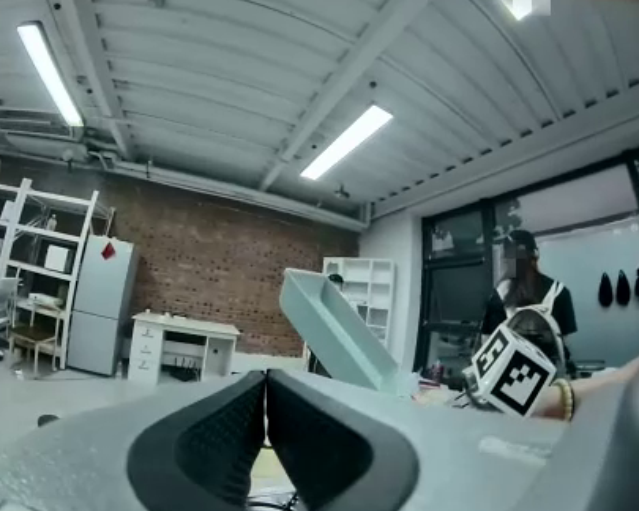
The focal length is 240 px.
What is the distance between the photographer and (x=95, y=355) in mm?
1751

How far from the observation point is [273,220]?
3.66 metres

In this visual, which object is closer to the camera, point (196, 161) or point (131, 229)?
point (131, 229)

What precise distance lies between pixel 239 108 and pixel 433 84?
175.0cm

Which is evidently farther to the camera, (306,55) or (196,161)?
(196,161)

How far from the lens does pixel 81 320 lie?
1.71m

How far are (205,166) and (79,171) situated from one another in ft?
6.23

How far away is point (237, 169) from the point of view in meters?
3.16

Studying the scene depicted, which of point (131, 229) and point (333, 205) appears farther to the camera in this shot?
point (333, 205)

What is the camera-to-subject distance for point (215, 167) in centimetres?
310.0

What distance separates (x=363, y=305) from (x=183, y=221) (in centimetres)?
279.5

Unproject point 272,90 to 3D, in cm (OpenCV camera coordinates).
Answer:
(-36.2, -145.9, 182.6)

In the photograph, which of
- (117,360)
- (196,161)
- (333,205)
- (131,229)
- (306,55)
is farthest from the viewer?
(333,205)

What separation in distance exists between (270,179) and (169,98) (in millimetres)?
1568

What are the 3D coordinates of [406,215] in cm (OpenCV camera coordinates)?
(128.1, -58.2, 349.5)

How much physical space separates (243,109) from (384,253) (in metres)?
2.80

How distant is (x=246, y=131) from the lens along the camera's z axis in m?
2.37

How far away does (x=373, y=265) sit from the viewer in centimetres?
341.4

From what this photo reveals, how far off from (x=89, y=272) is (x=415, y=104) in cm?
364.9

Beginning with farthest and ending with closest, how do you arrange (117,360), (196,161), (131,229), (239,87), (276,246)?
(276,246) → (196,161) → (131,229) → (117,360) → (239,87)

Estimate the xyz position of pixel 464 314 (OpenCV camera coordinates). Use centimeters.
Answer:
(186.5, 73.8, 289.2)

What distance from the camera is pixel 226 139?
8.052 ft

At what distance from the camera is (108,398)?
147.4 centimetres
